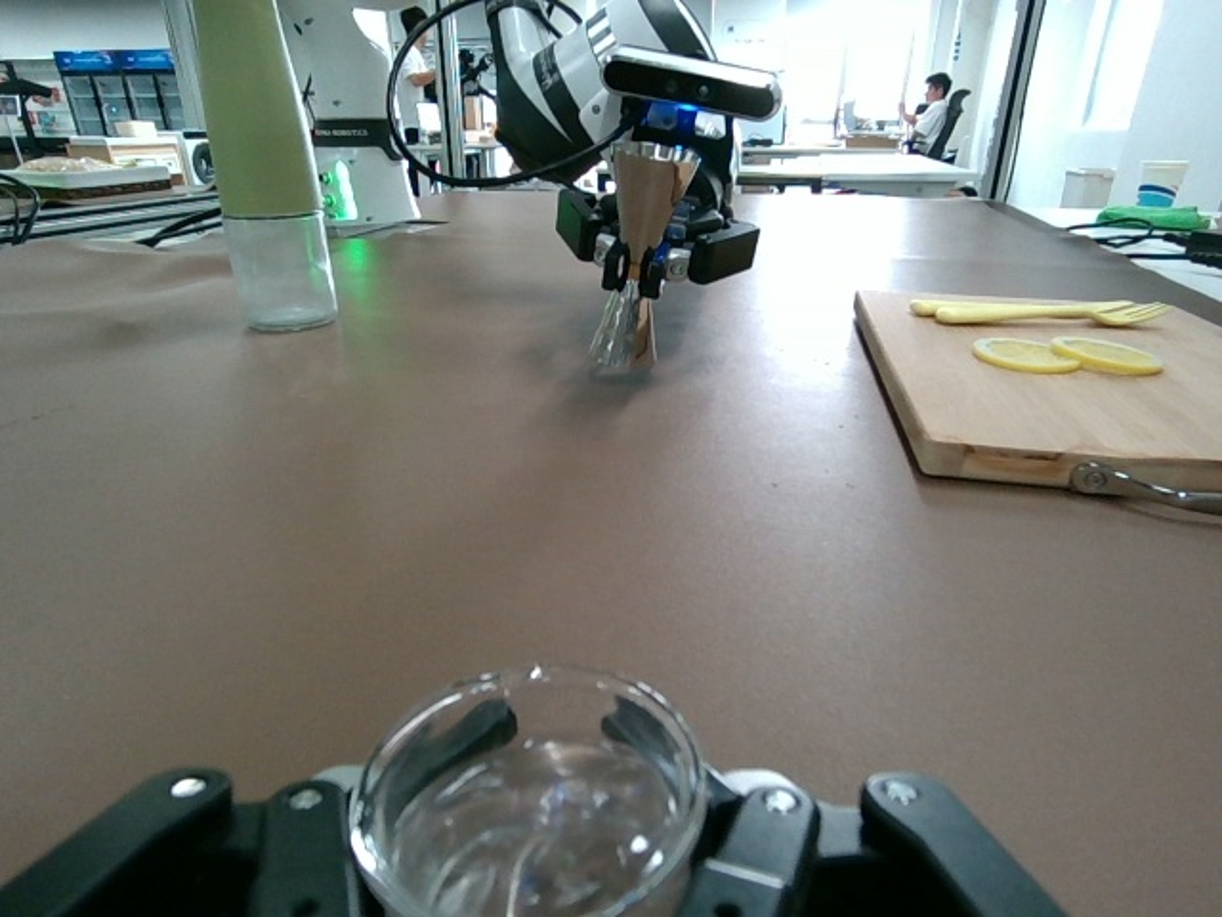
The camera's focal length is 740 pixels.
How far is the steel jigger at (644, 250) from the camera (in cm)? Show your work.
Physical size ≈ 13.1 cm
Opposite edges: (632, 368), (656, 144)
Size in pixels = √((656 - 632)² + (368 - 144)²) = 225 px
Depth = focal length · physical size / size in pixels = 740 · 13.1 / 225 = 43.1 cm
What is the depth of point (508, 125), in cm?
54.2
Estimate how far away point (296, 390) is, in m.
0.433
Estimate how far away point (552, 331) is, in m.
0.549
